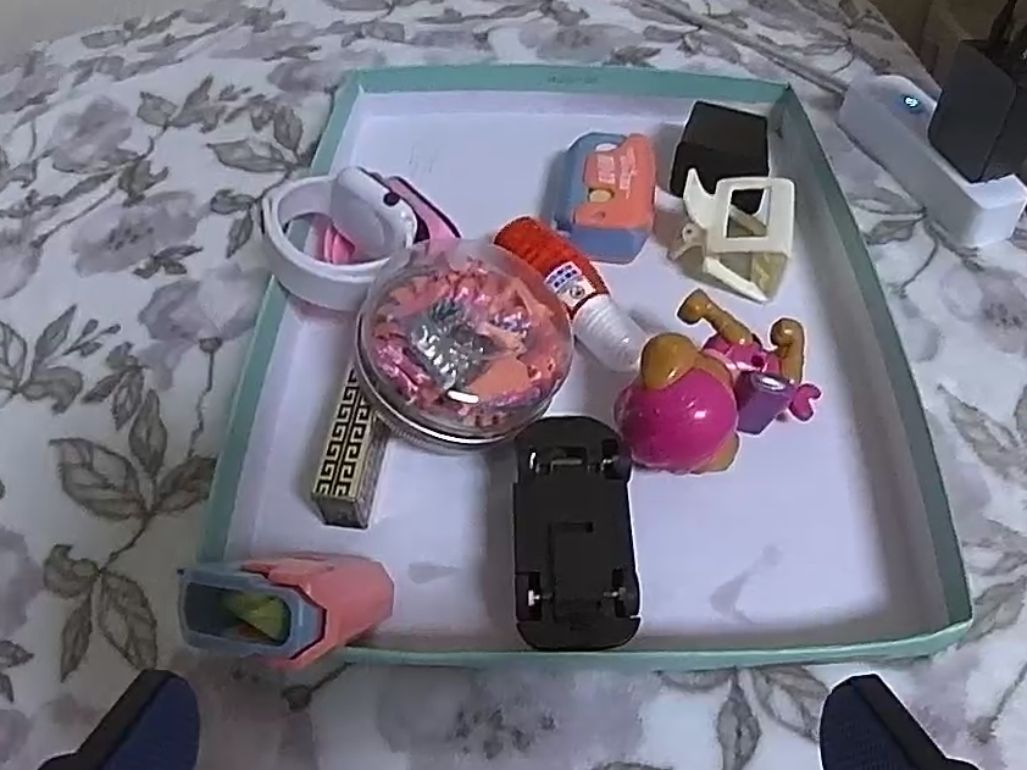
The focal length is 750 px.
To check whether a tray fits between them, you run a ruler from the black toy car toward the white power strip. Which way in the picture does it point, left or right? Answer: right
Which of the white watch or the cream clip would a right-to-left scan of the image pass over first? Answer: the cream clip
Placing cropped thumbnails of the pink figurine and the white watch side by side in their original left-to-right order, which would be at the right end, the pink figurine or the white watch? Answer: the pink figurine
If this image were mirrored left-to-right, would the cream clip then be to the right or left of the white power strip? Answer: right
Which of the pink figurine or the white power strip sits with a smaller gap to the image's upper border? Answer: the white power strip
